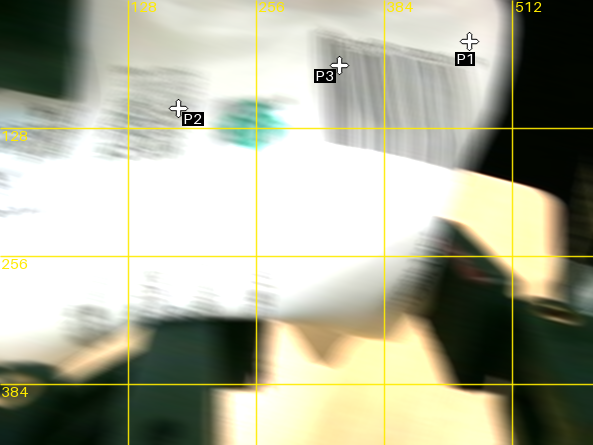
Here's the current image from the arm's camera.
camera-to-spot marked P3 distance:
3.0 inches
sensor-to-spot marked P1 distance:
3.1 inches
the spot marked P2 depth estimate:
3.1 inches
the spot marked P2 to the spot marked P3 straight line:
1.3 inches
